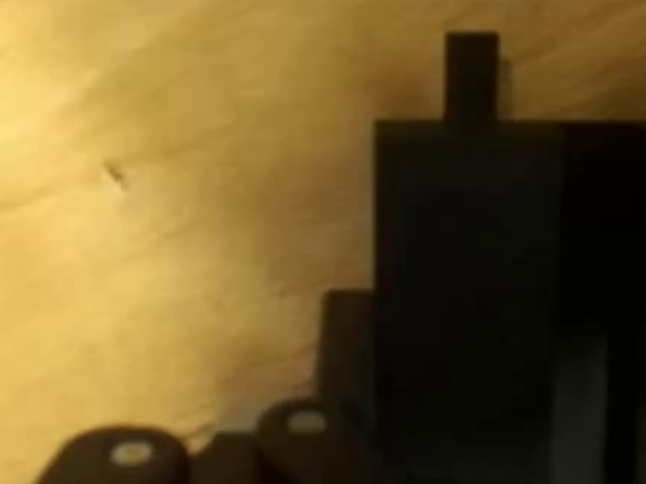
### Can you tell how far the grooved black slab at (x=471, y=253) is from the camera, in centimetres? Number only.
13.6

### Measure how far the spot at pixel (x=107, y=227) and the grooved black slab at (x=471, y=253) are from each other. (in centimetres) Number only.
6.6

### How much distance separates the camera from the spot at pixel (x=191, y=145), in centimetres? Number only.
17.0

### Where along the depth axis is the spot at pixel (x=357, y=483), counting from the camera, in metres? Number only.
0.108

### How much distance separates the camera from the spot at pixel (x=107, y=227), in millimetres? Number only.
175

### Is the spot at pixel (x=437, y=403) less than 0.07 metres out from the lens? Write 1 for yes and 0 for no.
0

